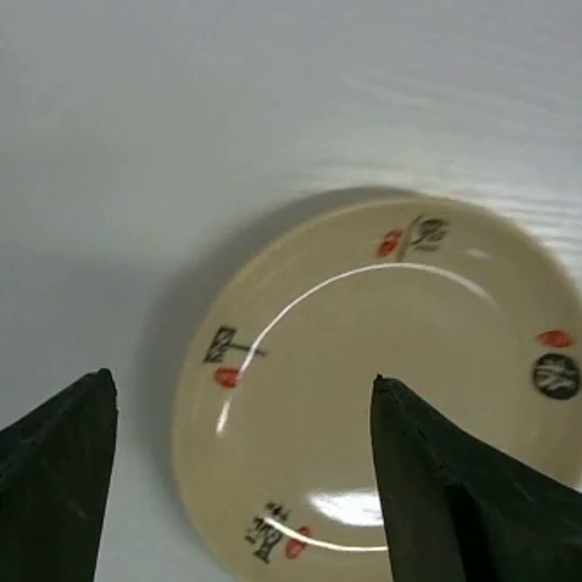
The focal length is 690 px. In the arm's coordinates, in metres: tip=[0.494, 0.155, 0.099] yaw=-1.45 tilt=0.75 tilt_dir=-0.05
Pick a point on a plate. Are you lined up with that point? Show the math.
Plate: at (425, 291)
Going straight down, the gripper lands at: (219, 333)
Error right in the image ≈ 0.071 m
Error up in the image ≈ 0.011 m
Image right, in the arm's axes = (cos(yaw), sin(yaw)) = (cos(-1.45), sin(-1.45)) = (0.121, -0.993)
Image up, in the arm's axes = (-sin(yaw), cos(yaw)) = (0.993, 0.121)
Move = error right * image right + error up * image up = 0.071 * (0.121, -0.993) + 0.011 * (0.993, 0.121) = (0.020, -0.069) m
New position = tip + move = (0.494, 0.155) + (0.020, -0.069) = (0.514, 0.086) m
Distance to move = sqrt(0.020^2 + (-0.069)^2) = 0.072 m
Lined up (within 0.02 m)? 0.072 >= 0.02, so no
